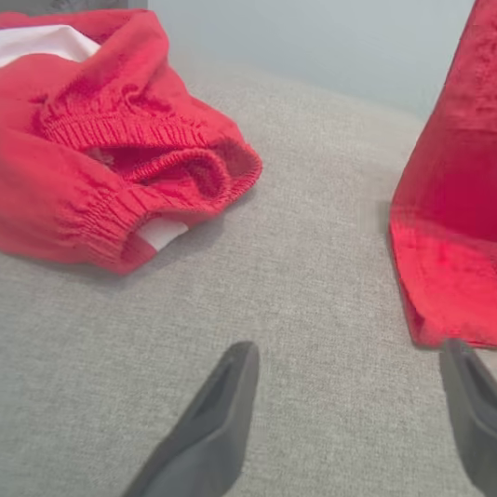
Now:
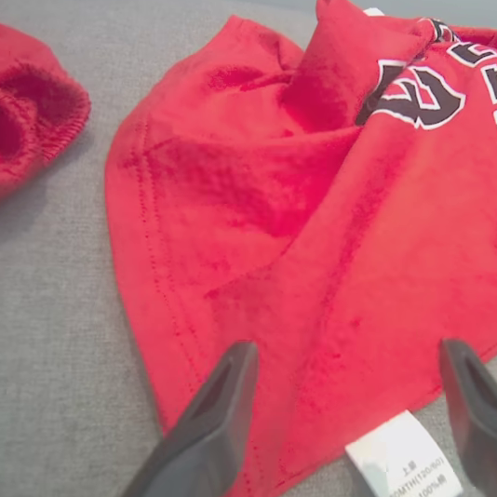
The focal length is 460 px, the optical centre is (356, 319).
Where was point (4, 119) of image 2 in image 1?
[211, 171]
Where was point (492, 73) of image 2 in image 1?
out of view
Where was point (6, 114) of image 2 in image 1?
[215, 168]
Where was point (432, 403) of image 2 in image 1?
hidden
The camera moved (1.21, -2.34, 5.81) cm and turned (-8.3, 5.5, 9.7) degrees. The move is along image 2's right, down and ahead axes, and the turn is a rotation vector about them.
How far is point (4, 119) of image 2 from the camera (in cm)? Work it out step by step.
Same point in image 1: (211, 171)
Lens distortion: too large to triangulate
Depth ~ 15.3 cm
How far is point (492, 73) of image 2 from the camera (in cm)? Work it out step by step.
Same point in image 1: out of view, so can't triangulate
Depth ~ 27.1 cm
